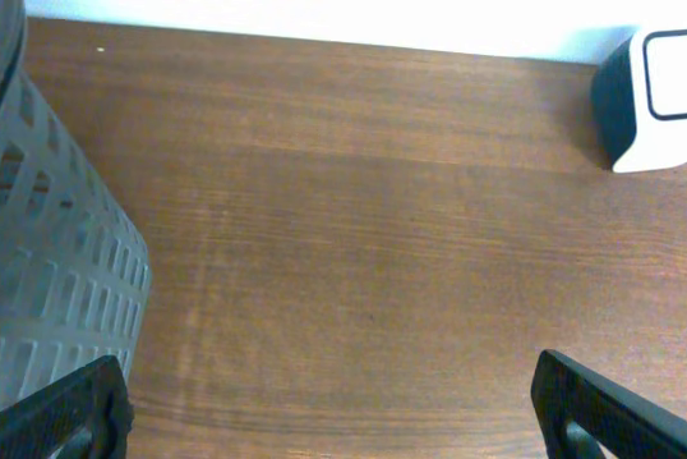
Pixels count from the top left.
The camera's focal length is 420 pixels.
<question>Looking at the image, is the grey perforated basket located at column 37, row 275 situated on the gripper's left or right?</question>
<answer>Confirmed: left.</answer>
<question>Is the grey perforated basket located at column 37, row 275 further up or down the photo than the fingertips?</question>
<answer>The grey perforated basket located at column 37, row 275 is further up in the photo.</answer>
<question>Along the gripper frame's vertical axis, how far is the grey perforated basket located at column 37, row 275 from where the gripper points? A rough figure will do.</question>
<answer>Go 0.03 m down.</answer>
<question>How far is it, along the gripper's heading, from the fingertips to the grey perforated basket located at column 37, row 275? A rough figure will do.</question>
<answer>0.09 m or so.</answer>
